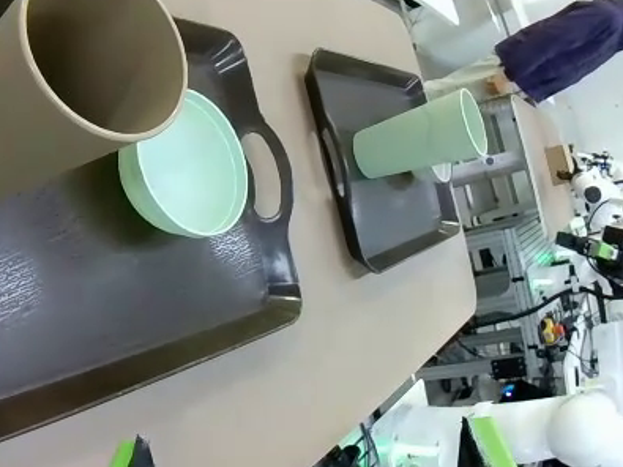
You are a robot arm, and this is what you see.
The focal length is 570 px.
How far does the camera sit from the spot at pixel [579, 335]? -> Approximately 97.5 in.
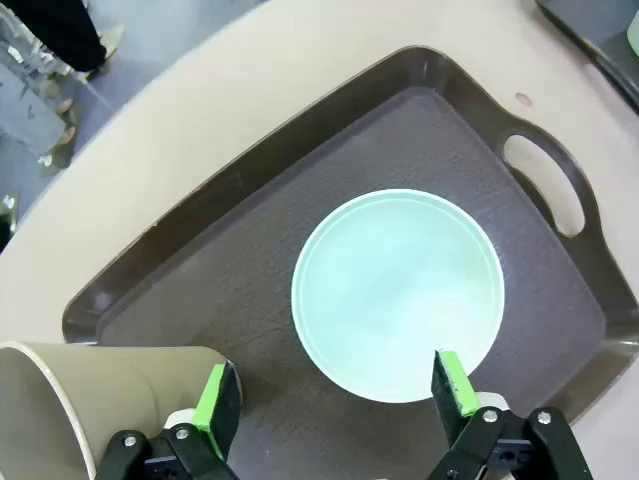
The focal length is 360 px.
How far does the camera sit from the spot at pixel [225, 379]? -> Approximately 4.8 in.
